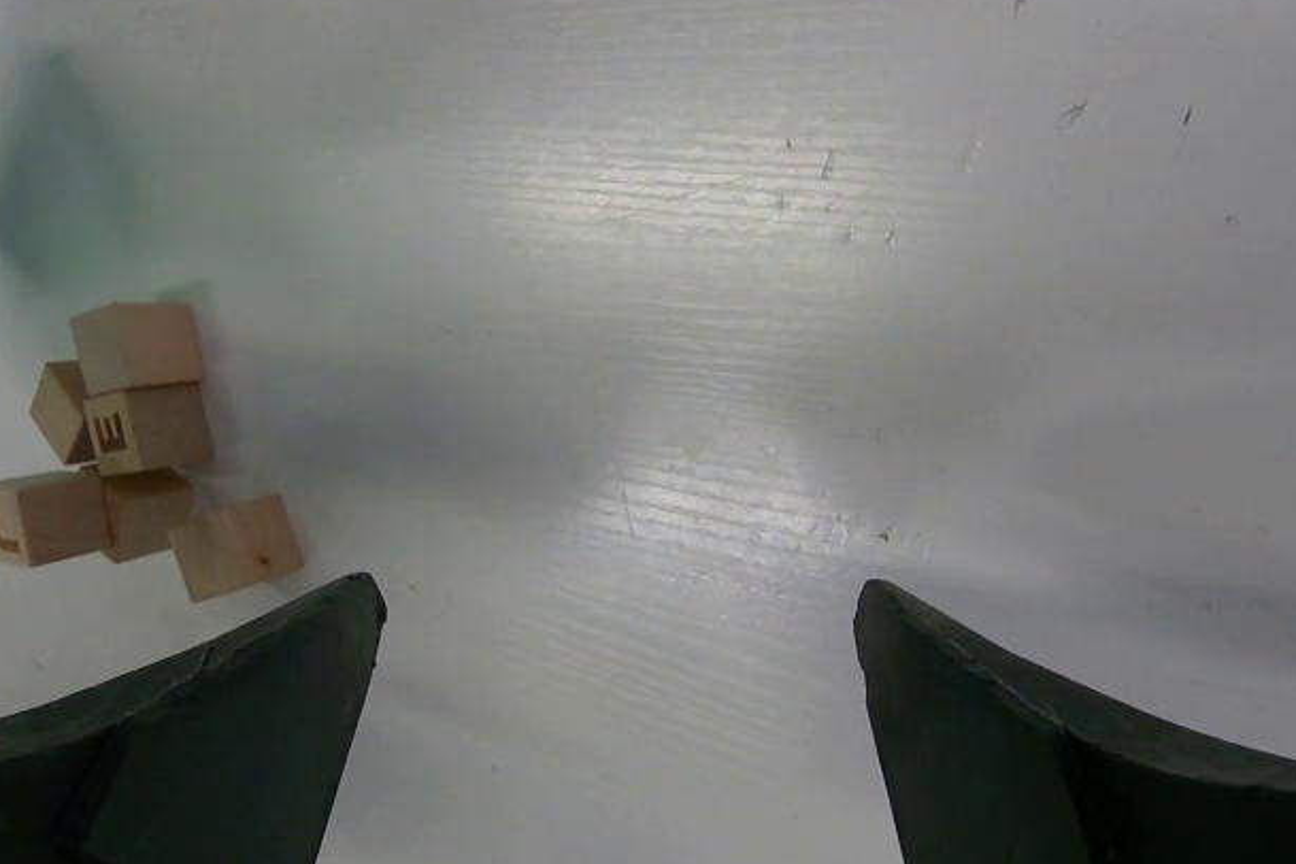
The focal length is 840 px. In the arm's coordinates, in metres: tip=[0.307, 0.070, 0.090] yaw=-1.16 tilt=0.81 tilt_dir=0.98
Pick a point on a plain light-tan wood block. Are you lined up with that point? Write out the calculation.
Plain light-tan wood block: pixel (43, 518)
Going straight down, the gripper lands at: (779, 505)
Error right in the image ~ -0.260 m
Error up in the image ~ -0.024 m
Image right, in the arm's axes = (cos(yaw), sin(yaw)) = (cos(-1.16), sin(-1.16)) = (0.399, -0.917)
Image up, in the arm's axes = (-sin(yaw), cos(yaw)) = (0.917, 0.399)
Move = error right * image right + error up * image up = -0.260 * (0.399, -0.917) + (-0.024) * (0.917, 0.399) = (-0.126, 0.229) m
New position = tip + move = (0.307, 0.070) + (-0.126, 0.229) = (0.181, 0.299) m
Length of the move = sqrt((-0.126)**2 + 0.229**2) = 0.261 m
Lined up (within 0.02 m)? 0.261 >= 0.02, so no
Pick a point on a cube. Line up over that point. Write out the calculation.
Cube: pixel (147, 505)
Going straight down, the gripper lands at: (779, 505)
Error right in the image ~ -0.253 m
Error up in the image ~ -0.025 m
Image right, in the arm's axes = (cos(yaw), sin(yaw)) = (cos(-1.16), sin(-1.16)) = (0.399, -0.917)
Image up, in the arm's axes = (-sin(yaw), cos(yaw)) = (0.917, 0.399)
Move = error right * image right + error up * image up = -0.253 * (0.399, -0.917) + (-0.025) * (0.917, 0.399) = (-0.124, 0.222) m
New position = tip + move = (0.307, 0.070) + (-0.124, 0.222) = (0.183, 0.292) m
Length of the move = sqrt((-0.124)**2 + 0.222**2) = 0.254 m
Already lined up (within 0.02 m)? 0.254 >= 0.02, so no
